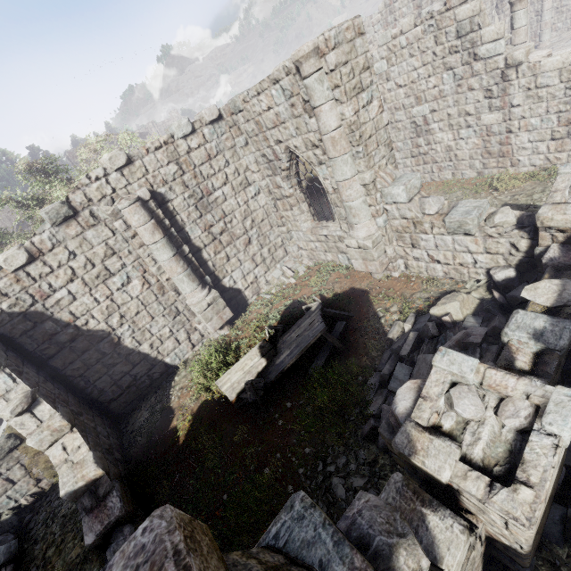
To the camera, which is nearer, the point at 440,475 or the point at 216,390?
the point at 440,475

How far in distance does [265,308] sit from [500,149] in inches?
420

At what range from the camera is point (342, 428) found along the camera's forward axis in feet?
17.9

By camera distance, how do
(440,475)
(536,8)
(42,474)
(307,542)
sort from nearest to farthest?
(307,542) < (440,475) < (42,474) < (536,8)

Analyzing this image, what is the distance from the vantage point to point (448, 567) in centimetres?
241

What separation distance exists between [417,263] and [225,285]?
6.82m

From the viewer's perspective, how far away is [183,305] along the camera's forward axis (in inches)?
391

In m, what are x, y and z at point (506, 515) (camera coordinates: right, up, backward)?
(2.01, -2.09, -2.60)

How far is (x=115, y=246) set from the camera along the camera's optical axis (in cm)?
858

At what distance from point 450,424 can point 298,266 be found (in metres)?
9.34

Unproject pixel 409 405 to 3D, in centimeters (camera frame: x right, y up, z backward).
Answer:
(166, -160, -380)

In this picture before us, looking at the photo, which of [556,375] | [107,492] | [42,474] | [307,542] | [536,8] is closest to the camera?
[307,542]

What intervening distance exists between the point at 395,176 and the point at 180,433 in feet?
30.0

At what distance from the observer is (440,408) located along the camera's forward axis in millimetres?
3555

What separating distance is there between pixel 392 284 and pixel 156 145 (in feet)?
27.7

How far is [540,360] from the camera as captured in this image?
14.3 ft

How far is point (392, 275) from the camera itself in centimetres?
924

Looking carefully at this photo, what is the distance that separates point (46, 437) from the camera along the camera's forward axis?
665 cm

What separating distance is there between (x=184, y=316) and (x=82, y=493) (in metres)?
5.39

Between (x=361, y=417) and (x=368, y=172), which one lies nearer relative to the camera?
(x=361, y=417)

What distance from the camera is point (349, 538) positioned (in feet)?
6.86

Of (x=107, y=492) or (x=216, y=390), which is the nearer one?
(x=107, y=492)

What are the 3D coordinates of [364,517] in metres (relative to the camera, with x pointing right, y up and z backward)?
(0.59, -1.74, -2.13)
